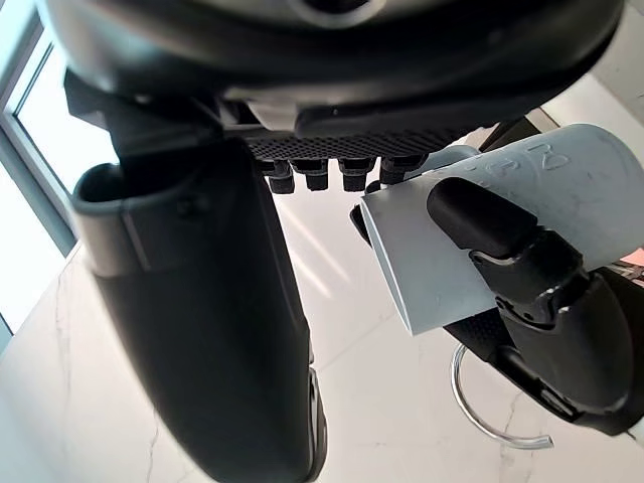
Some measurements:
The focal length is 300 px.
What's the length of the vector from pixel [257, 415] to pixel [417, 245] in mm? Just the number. 95
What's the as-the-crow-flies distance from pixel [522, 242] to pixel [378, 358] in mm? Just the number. 689
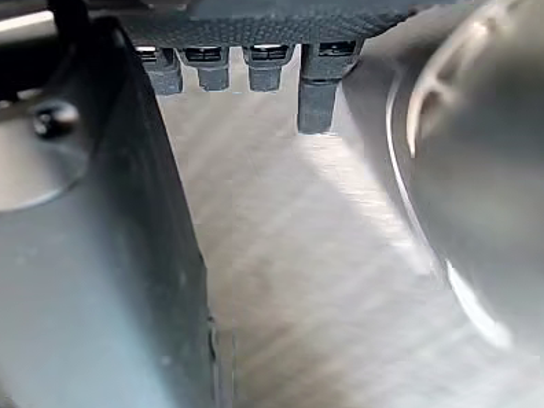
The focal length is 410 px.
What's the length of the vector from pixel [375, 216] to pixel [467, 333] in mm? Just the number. 226
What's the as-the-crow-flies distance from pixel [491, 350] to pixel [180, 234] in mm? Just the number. 729
